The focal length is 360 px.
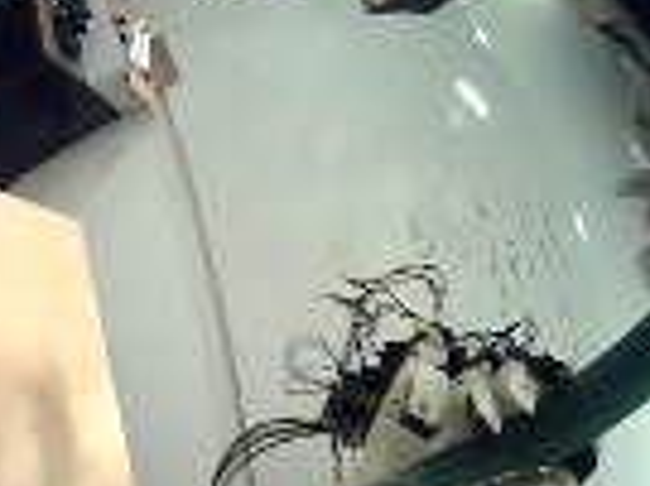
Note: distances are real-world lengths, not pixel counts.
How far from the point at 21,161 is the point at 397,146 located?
51.85 inches

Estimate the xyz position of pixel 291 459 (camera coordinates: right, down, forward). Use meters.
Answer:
(-0.054, 0.608, 0.959)

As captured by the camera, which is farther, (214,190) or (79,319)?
(214,190)

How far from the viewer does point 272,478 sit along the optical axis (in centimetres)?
93.8

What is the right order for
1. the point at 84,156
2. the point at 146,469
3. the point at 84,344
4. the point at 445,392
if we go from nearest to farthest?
the point at 445,392
the point at 84,344
the point at 146,469
the point at 84,156

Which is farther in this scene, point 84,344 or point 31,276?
point 84,344

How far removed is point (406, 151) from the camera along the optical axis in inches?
48.10

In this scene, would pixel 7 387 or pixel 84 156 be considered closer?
pixel 7 387

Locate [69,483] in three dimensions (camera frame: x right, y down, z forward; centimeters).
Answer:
(-36.9, 35.3, 36.8)

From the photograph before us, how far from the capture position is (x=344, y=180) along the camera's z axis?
1.19m

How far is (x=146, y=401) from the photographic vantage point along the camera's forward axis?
0.98 meters

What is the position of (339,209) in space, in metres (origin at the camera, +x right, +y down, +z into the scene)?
(0.043, -0.097, 1.168)

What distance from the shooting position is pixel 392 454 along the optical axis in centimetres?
17.6

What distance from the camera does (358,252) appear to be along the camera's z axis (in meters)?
1.13

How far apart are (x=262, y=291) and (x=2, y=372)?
80.1 centimetres

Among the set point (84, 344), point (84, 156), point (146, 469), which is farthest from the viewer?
point (84, 156)

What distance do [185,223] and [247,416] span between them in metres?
0.64

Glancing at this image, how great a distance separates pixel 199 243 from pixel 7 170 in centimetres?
88.2

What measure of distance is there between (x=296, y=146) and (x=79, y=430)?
3.366ft

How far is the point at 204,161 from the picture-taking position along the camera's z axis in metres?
1.21

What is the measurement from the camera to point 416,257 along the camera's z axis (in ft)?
3.72

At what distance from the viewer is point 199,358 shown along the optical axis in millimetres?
1034

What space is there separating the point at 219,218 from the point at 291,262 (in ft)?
0.85
